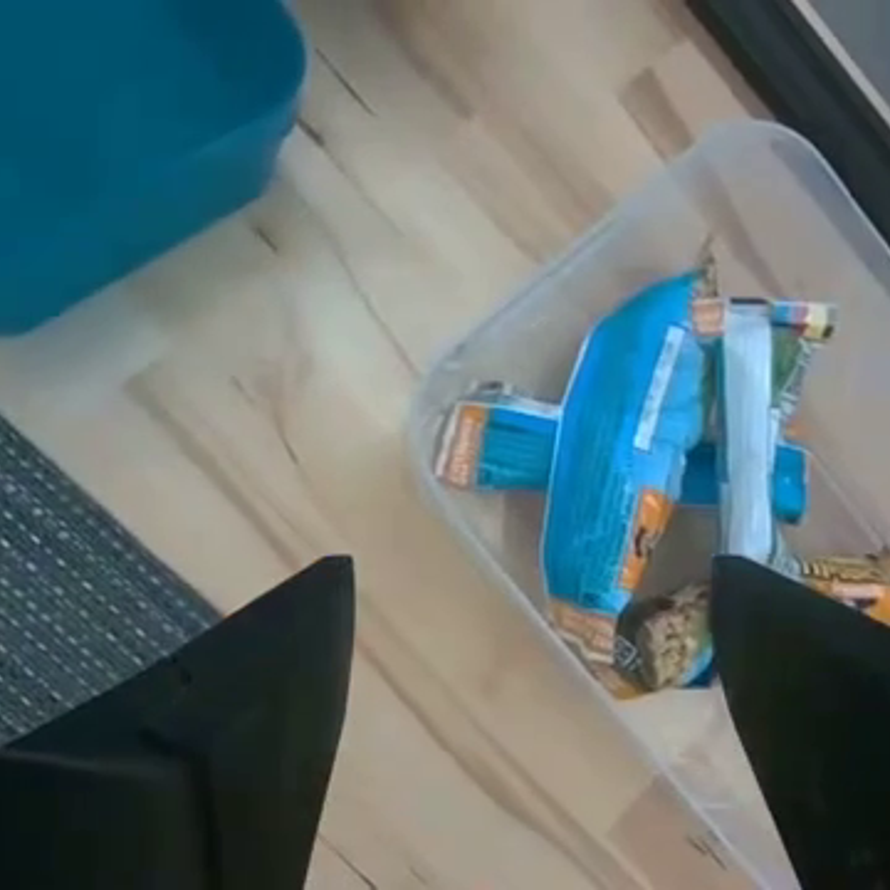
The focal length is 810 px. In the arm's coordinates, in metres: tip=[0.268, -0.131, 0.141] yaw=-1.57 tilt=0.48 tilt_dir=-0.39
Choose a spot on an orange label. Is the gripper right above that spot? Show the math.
Orange label: pixel (648, 522)
Where the gripper would land: (398, 545)
Error right in the picture ~ 0.066 m
Error up in the picture ~ 0.008 m
Picture right, in the arm's axes = (cos(yaw), sin(yaw)) = (cos(-1.57), sin(-1.57)) = (0.001, -1.000)
Picture up, in the arm's axes = (-sin(yaw), cos(yaw)) = (1.000, 0.001)
Move = error right * picture right + error up * picture up = 0.066 * (0.001, -1.000) + 0.008 * (1.000, 0.001) = (0.008, -0.066) m
Goal = tip + move = (0.268, -0.131) + (0.008, -0.066) = (0.276, -0.197) m
Distance to move = sqrt(0.008**2 + (-0.066)**2) = 0.066 m
Lined up (within 0.02 m)? 0.066 >= 0.02, so no
